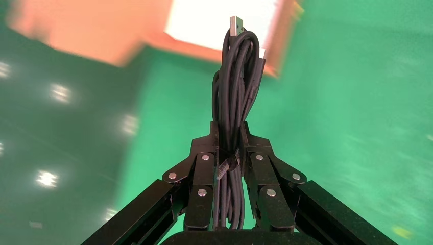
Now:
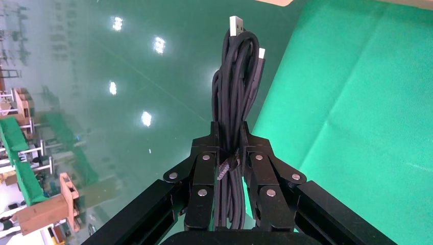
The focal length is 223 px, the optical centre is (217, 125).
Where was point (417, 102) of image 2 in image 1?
hidden
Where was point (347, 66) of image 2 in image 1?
[195, 121]
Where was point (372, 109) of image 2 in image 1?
hidden
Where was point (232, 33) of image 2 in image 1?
moved
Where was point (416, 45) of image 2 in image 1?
hidden
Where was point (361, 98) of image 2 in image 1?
hidden
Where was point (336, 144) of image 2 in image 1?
hidden
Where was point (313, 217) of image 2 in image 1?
on the gripper
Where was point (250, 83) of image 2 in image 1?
moved
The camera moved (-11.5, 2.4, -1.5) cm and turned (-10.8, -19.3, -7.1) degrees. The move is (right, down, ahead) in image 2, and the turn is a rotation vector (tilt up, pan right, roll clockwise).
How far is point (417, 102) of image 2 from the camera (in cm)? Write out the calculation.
Match in image 1: hidden, so can't triangulate
Depth ≈ 29.3 cm
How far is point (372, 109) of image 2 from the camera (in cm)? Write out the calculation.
Match in image 1: hidden, so can't triangulate
Depth ≈ 32.7 cm
